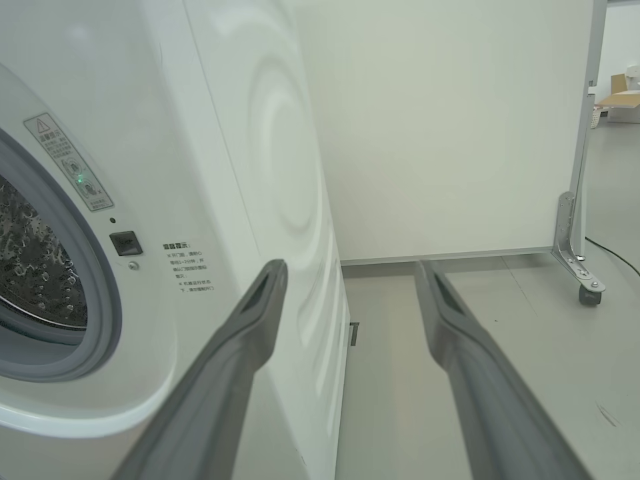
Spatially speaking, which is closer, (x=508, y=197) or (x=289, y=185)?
(x=289, y=185)

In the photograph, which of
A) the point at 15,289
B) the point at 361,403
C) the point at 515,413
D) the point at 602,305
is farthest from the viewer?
the point at 602,305

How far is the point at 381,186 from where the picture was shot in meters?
0.880

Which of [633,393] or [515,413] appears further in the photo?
[633,393]

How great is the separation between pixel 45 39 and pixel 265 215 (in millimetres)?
196

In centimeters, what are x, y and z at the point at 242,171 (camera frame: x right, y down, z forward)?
(-7.0, -6.0, 29.6)

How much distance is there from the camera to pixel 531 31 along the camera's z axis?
69.1cm

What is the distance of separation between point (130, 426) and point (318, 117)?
2.392ft

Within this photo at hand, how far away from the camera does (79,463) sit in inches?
17.03

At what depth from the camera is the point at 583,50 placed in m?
0.689

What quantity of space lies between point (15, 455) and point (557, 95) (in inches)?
47.82

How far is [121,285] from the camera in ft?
0.998

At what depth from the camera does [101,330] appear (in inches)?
13.01

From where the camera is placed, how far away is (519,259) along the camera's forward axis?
0.985 meters

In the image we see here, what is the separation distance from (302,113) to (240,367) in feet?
1.735

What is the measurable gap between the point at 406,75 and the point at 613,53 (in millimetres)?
3237

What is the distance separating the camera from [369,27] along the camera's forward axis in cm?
74.0

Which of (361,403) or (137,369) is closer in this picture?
(137,369)

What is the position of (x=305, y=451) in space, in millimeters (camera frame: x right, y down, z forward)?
(-20, 257, 378)

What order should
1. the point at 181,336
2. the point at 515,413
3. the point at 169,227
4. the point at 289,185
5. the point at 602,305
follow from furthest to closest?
the point at 602,305 > the point at 289,185 > the point at 181,336 > the point at 169,227 > the point at 515,413

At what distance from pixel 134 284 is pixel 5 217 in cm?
45.0

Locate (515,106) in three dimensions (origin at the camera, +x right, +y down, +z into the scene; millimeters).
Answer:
(451, -311, 754)

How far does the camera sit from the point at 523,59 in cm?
71.6
